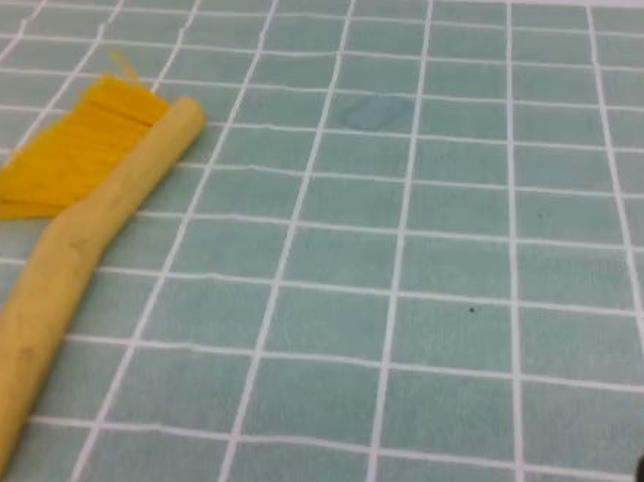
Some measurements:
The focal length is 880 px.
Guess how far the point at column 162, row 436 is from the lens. Roughly 0.296 m.
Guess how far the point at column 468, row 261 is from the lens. Roughly 0.362 m.
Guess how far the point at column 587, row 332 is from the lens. Roughly 0.332 m.
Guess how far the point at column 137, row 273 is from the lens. Roughly 0.358 m.
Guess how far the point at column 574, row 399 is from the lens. Roughly 0.307 m.
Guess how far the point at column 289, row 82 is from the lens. Roughly 0.470 m.
